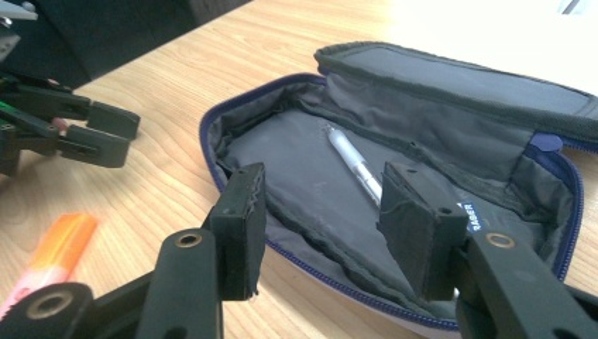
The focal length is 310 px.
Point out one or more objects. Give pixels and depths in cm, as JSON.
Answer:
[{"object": "open pencil case", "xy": [452, 106], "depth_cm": 19.6}, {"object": "pen", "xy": [350, 164], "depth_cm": 20.9}]

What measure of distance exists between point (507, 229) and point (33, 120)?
0.298 meters

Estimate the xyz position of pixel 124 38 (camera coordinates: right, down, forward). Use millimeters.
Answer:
(-574, -431, 1007)

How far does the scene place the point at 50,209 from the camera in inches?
9.45

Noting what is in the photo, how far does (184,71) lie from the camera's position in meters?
0.367

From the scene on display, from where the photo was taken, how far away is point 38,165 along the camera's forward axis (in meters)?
0.282

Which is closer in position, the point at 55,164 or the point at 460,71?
the point at 460,71

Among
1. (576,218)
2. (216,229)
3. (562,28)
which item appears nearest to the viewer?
(216,229)

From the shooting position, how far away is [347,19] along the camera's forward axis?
399 millimetres

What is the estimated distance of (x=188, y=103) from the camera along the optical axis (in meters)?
0.315

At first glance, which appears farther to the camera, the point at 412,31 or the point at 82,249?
the point at 412,31

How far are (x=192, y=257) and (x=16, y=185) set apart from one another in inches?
12.03

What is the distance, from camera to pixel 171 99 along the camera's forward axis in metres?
0.326

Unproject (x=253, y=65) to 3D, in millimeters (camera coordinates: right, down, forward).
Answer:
(-52, -118, 351)

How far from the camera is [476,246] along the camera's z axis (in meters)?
0.065

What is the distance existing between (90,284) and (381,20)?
39.8 centimetres

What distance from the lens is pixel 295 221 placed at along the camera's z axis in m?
0.178

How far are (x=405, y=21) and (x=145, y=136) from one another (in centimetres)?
32.1
